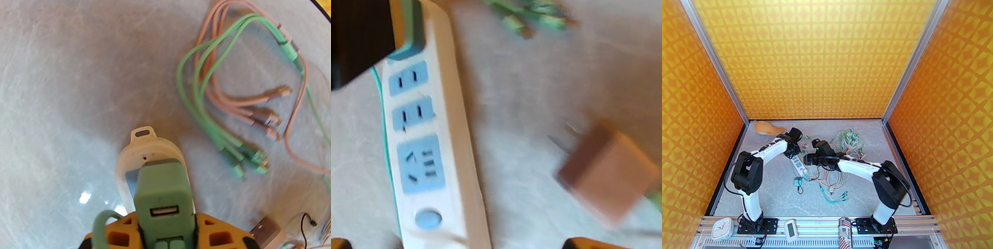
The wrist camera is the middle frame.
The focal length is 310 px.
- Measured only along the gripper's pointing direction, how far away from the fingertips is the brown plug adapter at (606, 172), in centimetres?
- 4 centimetres
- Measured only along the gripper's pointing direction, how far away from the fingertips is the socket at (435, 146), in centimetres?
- 9 centimetres
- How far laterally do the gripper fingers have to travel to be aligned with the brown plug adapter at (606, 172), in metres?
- Right by 0.07 metres
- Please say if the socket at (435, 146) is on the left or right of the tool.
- Left
